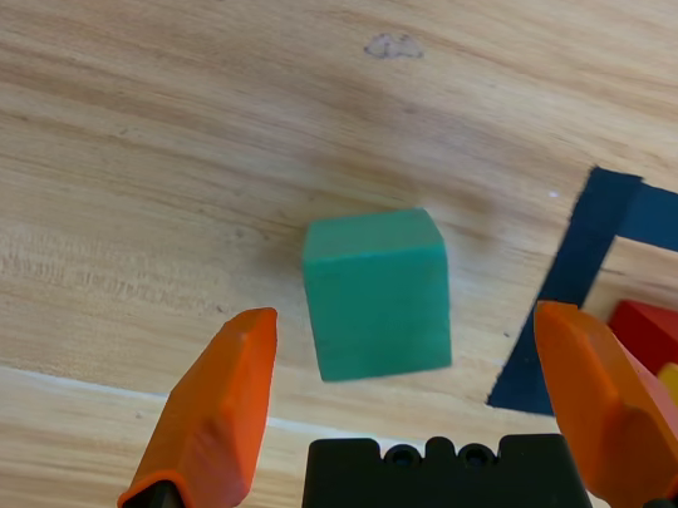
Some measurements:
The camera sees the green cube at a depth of 139 mm.
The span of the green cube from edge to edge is 40 mm.
